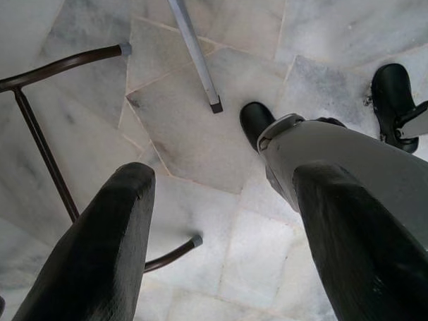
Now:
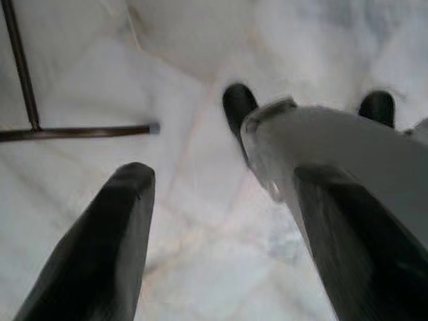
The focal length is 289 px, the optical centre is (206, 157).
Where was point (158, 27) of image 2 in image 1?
[183, 153]
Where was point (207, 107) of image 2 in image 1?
[241, 213]
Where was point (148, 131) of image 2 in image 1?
[193, 245]
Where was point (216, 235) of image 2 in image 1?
[269, 315]
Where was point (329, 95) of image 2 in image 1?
hidden
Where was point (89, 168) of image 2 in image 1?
[146, 279]
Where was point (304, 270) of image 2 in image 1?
out of view
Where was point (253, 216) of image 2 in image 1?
[299, 296]
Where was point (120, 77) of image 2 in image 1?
[159, 201]
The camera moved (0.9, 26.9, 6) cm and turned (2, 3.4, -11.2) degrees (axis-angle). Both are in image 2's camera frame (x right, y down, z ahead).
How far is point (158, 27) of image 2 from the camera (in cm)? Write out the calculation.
Same point in image 1: (183, 153)
Lens distortion: small
With the camera's turn undone = (183, 153) rotated by (-2, -3.4, 11.2) degrees = (166, 157)
Disparity in y = 157 - 27 = 130 px
Pixels from centre = 157 - 157 = 0 px
Depth = (focal length · move down - pixels from centre · move ahead) / disparity = (289 · 26.9 - 0 · 6) / 130 = (7774.1 - 0) / 130 = 7774.1 / 130 = 59.8 cm
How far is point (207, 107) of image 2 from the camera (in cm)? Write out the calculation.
Same point in image 1: (241, 213)
Lens distortion: small
With the camera's turn undone = (241, 213) rotated by (-2, -3.4, 11.2) degrees = (211, 227)
Disparity in y = 227 - 107 = 120 px
Pixels from centre = 227 - 157 = 70 px
Depth = (focal length · move down - pixels from centre · move ahead) / disparity = (289 · 26.9 - 70 · 6) / 120 = (7774.1 - 420) / 120 = 7354.1 / 120 = 61.3 cm
